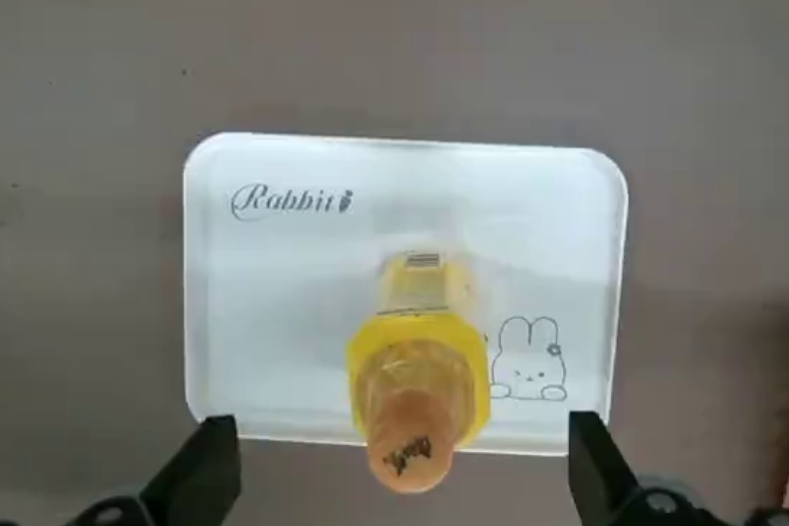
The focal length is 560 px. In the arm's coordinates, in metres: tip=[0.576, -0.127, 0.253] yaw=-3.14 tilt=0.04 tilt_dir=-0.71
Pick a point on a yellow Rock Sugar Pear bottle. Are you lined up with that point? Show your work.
Yellow Rock Sugar Pear bottle: pixel (411, 370)
Where the gripper would land: (422, 343)
Error right in the image ≈ -0.004 m
Error up in the image ≈ -0.008 m
Image right, in the arm's axes = (cos(yaw), sin(yaw)) = (cos(-3.14), sin(-3.14)) = (-1.000, -0.002)
Image up, in the arm's axes = (-sin(yaw), cos(yaw)) = (0.002, -1.000)
Move = error right × image right + error up × image up = -0.004 × (-1.000, -0.002) + (-0.008) × (0.002, -1.000) = (0.004, 0.008) m
Goal = tip + move = (0.576, -0.127) + (0.004, 0.008) = (0.580, -0.119) m
Distance to move = √(0.004² + 0.008²) = 0.009 m
Lined up (within 0.02 m)? 0.009 < 0.02, so yes
